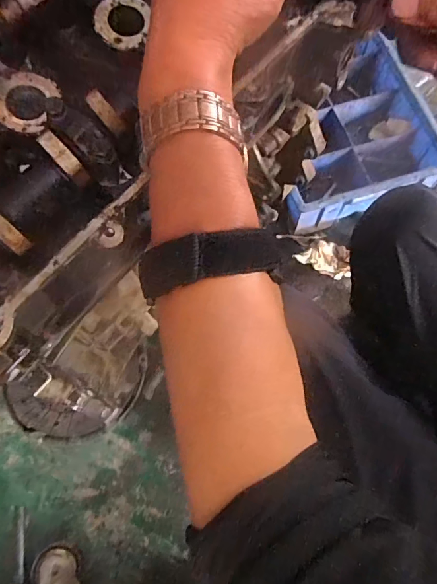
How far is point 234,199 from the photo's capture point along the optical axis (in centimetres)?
19.8

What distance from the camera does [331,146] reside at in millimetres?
817

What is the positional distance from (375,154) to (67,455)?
0.784 meters

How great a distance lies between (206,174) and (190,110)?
2.8cm

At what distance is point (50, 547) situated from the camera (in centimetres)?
61.8

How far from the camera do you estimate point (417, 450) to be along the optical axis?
35.8cm

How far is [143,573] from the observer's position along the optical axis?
0.614m

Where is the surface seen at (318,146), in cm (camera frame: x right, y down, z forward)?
(12.5, -17.4, 52.4)

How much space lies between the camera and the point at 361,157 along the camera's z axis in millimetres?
809

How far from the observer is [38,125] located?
26.6cm

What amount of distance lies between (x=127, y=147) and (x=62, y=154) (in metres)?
0.039

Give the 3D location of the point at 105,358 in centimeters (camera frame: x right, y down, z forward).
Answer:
(-14.4, 9.1, 52.8)

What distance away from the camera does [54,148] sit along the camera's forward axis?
9.35 inches

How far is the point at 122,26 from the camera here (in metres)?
0.290

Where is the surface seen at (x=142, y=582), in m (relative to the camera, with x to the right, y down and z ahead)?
(-0.117, 0.455, 0.606)
